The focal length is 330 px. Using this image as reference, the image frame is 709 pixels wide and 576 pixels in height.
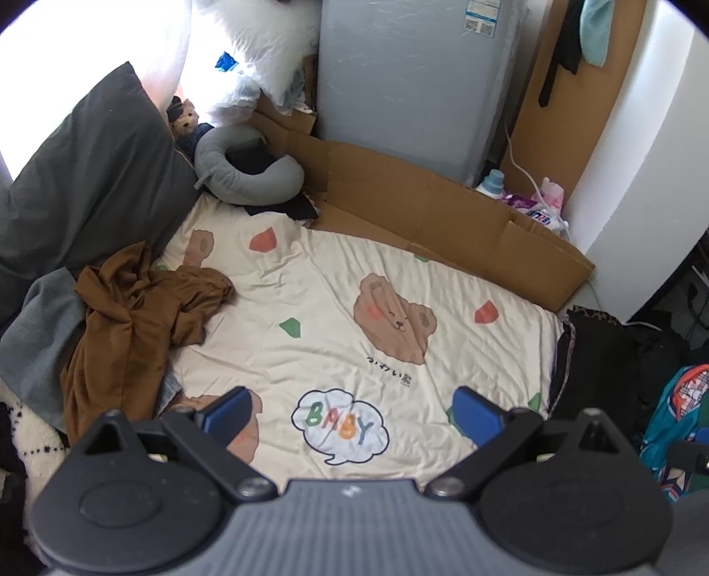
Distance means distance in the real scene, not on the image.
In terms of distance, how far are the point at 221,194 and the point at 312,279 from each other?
330mm

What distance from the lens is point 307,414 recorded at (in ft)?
1.923

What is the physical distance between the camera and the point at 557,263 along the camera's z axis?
655 mm

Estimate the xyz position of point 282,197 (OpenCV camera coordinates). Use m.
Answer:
(-0.199, -0.303, 0.817)

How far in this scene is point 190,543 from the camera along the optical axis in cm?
3.8

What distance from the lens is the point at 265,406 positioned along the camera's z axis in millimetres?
592

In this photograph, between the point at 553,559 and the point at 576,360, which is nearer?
the point at 553,559

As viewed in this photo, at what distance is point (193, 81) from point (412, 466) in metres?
1.122

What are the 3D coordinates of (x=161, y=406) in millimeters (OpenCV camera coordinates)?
(-387, 187, 545)

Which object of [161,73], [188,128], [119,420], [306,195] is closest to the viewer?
[119,420]

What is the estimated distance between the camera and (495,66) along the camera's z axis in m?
0.515

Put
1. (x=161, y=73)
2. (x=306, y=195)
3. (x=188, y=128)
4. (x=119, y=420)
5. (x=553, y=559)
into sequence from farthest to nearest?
1. (x=306, y=195)
2. (x=188, y=128)
3. (x=161, y=73)
4. (x=119, y=420)
5. (x=553, y=559)

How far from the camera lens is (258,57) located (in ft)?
1.978

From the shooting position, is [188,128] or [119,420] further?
[188,128]

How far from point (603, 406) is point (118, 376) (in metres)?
0.989

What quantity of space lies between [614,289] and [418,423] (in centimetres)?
60.5

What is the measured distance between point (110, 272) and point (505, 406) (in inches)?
35.73

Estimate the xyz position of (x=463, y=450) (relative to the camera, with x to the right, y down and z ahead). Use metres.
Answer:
(0.204, 0.266, 0.563)

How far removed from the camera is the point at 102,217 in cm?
54.2

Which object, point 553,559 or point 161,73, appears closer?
point 553,559

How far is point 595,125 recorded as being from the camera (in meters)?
0.633

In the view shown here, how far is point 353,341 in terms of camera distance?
0.682 metres

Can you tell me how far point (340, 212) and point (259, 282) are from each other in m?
0.363
